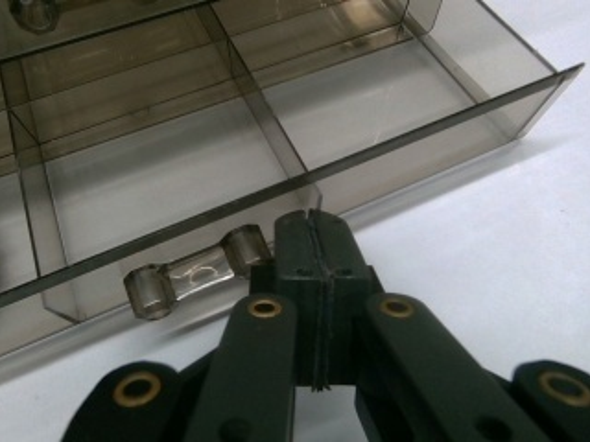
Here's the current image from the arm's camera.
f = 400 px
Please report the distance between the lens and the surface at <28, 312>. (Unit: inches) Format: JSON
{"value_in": 3.1}
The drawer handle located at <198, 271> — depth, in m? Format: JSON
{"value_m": 0.088}
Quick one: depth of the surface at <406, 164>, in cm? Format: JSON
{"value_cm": 10.2}
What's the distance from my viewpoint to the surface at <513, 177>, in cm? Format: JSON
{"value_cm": 13.3}
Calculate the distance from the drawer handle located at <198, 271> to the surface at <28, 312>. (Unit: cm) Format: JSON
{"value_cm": 3.5}
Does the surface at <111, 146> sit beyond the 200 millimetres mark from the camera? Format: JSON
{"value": false}
